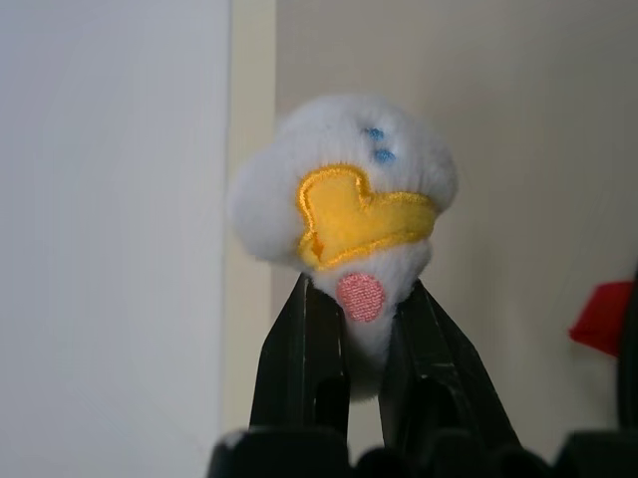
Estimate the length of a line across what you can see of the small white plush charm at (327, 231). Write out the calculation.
True span ≈ 4.0 cm
Opposite edges: (230, 193), (422, 269)
Span in the image = sqrt((422 - 230)^2 + (269 - 193)^2) = 206 px
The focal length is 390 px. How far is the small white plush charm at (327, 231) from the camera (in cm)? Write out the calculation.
Depth = focal length * true span / span in the image = 390 * 4.0 / 206 = 7.6 cm
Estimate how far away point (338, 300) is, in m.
0.070
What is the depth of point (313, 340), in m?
0.063
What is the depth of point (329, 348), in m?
0.063
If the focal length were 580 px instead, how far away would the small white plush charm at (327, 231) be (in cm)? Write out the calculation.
Depth = focal length * true span / span in the image = 580 * 4.0 / 206 = 11.3 cm
